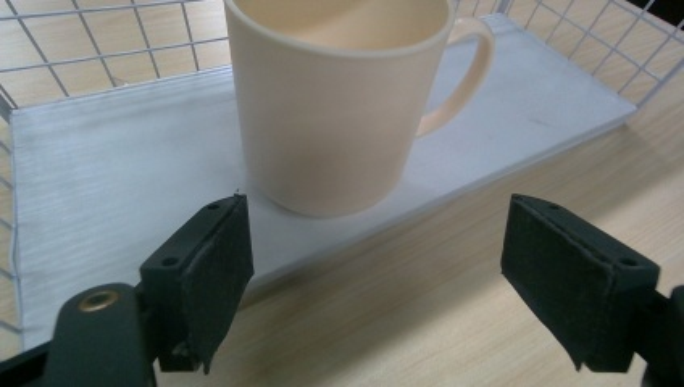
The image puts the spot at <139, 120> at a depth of 7.8 inches.
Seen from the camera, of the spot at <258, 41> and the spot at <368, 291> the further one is the spot at <368, 291>.
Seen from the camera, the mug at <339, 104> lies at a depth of 4.6 inches.
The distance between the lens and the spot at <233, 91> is 8.8 inches.
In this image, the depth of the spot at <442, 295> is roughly 6.9 inches.
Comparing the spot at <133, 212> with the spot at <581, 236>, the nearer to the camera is the spot at <581, 236>.
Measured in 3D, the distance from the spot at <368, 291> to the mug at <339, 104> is 3.8 inches.
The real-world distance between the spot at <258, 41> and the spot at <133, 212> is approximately 4.2 inches.
